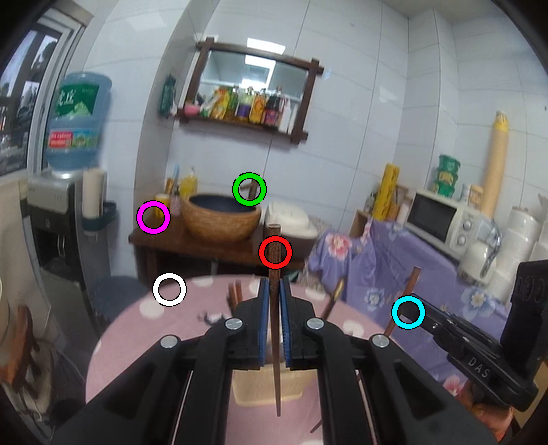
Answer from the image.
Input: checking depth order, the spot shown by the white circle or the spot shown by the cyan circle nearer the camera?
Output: The spot shown by the cyan circle
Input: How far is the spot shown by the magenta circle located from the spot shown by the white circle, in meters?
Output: 0.608 metres
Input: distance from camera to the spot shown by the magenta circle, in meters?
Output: 0.979 metres
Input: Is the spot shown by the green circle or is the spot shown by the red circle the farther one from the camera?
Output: The spot shown by the green circle
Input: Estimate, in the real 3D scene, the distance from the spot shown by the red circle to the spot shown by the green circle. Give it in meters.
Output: 1.139 metres
